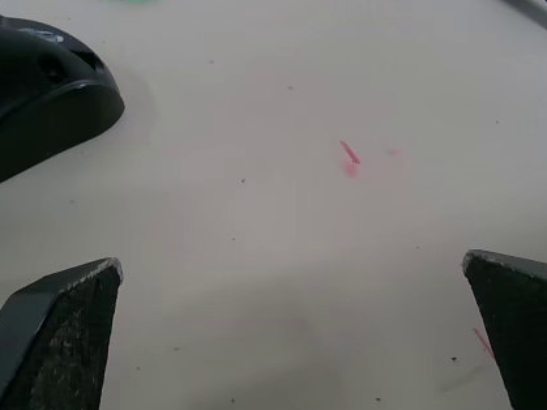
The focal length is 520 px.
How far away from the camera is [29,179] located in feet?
0.507

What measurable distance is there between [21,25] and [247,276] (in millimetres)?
117

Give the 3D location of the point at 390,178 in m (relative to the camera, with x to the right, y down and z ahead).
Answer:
(0.048, -0.011, 0.213)

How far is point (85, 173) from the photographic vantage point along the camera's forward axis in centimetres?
16.3

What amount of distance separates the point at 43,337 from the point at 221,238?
97 mm

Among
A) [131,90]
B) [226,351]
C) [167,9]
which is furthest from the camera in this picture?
[167,9]

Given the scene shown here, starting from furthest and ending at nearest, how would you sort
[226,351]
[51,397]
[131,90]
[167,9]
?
[167,9]
[131,90]
[226,351]
[51,397]

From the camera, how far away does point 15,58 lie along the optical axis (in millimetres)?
153

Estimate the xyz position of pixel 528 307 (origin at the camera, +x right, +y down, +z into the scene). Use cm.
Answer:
(4.1, 1.6, 8.3)

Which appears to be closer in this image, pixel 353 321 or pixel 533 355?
pixel 533 355

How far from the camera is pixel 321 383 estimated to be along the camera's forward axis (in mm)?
138

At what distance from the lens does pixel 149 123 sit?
19.0 cm

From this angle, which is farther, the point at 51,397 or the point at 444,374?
the point at 444,374

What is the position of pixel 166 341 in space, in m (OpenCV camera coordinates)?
(-0.027, 0.035, 0.130)

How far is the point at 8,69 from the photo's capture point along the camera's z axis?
150mm

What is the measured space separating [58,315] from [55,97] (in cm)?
10.5

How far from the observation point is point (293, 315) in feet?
0.493

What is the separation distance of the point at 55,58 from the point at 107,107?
0.078 ft

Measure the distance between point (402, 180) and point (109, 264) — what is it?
0.147 m

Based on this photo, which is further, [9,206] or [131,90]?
[131,90]

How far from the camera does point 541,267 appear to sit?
0.087 m

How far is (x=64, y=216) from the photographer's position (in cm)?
14.8

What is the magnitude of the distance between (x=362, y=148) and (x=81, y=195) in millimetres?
120
